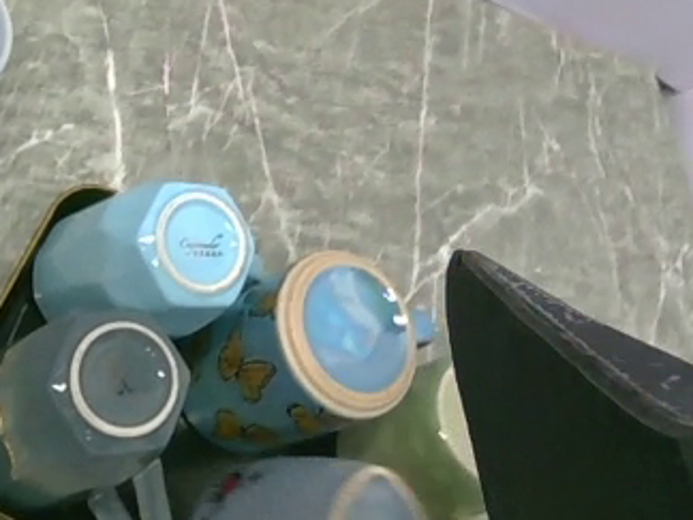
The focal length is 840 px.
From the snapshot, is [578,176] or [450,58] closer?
[450,58]

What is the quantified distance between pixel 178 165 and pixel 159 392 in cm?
21.9

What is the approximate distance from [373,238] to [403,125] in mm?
114

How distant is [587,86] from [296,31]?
0.357 meters

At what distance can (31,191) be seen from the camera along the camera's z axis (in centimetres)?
46.1

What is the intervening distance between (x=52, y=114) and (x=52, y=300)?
0.433 feet

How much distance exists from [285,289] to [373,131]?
276 mm

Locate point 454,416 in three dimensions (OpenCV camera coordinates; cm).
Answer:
(5.6, 8.2, 46.9)

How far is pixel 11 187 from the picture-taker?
0.454 metres

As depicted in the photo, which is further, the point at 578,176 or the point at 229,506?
the point at 578,176

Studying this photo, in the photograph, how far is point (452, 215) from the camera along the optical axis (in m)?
0.672

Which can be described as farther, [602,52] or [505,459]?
[602,52]

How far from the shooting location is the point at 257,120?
1.909ft

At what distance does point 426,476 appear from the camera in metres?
0.469

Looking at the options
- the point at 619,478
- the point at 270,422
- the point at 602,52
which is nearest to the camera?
the point at 619,478

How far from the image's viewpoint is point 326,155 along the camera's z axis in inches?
24.07

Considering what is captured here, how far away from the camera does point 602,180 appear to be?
2.674ft

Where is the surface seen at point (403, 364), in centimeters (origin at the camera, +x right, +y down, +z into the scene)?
(2.7, 5.1, 42.8)

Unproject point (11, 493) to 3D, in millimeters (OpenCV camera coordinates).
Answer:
(-152, 106, 377)

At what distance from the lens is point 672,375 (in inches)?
3.77

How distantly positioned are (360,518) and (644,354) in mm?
243

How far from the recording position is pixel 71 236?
1.335ft

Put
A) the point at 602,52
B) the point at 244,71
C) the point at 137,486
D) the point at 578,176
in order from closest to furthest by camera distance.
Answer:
the point at 137,486 → the point at 244,71 → the point at 578,176 → the point at 602,52
